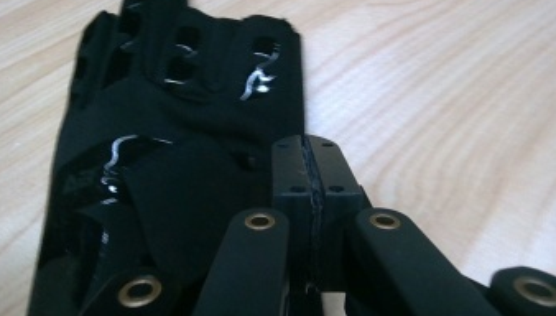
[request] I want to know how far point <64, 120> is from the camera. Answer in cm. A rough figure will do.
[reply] 14 centimetres
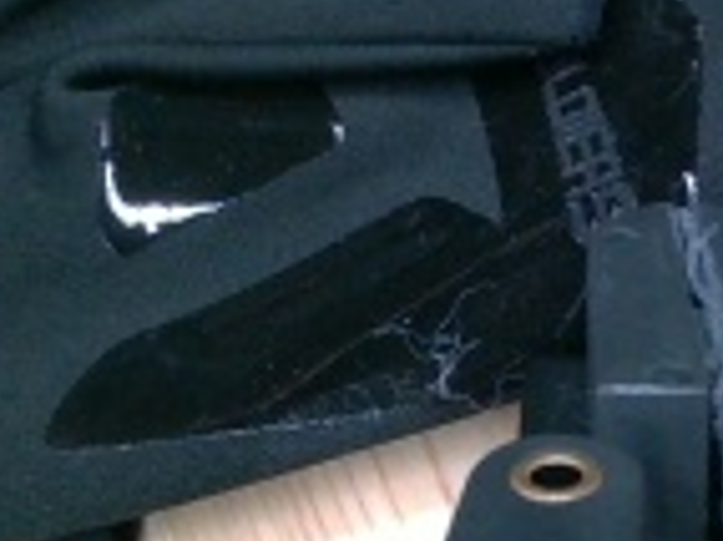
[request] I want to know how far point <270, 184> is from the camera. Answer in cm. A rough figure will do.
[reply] 14 centimetres
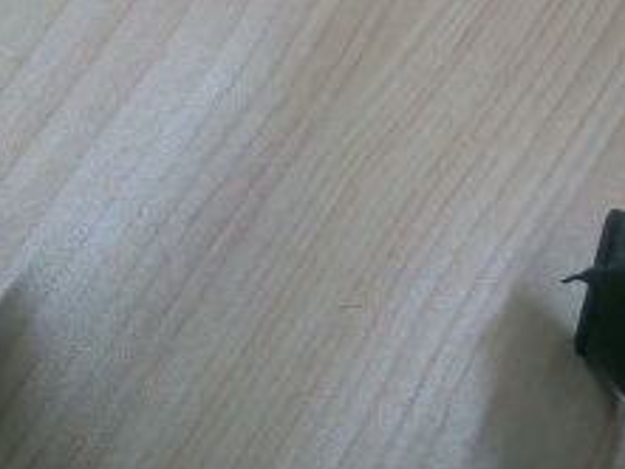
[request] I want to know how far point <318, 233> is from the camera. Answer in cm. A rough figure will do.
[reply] 10 centimetres
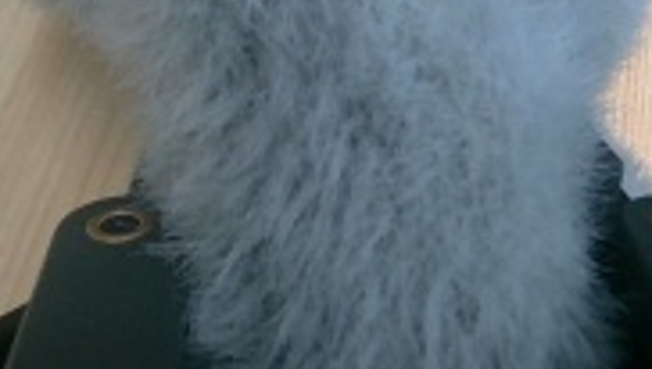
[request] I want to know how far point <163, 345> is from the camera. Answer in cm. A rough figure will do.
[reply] 6 centimetres
